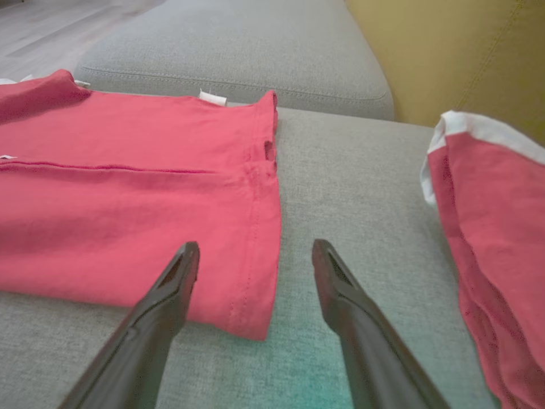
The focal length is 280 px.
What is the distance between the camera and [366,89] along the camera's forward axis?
45.4cm

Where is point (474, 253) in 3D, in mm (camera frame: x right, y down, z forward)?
(95, 23, 135)

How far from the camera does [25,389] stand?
0.089 metres

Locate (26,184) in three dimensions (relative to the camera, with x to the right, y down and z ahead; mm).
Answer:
(-140, -12, 148)

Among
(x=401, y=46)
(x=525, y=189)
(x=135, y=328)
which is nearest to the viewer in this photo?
(x=135, y=328)

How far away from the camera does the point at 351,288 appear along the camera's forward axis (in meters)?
0.083

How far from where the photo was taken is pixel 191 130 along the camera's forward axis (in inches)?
9.00

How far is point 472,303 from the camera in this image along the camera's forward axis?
139 mm

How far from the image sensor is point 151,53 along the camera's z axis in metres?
0.441

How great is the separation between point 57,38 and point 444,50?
1.927 meters

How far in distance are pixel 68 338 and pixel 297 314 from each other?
9.8 centimetres

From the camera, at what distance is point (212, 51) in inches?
17.84

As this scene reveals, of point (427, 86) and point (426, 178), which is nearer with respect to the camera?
point (426, 178)

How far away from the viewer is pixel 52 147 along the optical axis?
0.183 metres

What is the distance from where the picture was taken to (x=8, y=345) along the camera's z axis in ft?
0.319

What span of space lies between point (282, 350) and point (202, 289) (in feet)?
0.140

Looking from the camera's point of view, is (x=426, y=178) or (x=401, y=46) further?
(x=401, y=46)

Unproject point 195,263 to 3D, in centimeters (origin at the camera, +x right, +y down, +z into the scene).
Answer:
(-2.7, 2.1, 9.5)

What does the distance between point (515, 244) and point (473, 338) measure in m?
0.048

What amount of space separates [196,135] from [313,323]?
0.547 ft

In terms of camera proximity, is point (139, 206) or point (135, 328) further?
point (139, 206)

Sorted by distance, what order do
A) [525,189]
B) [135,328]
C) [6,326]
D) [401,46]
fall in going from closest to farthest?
[135,328], [6,326], [525,189], [401,46]
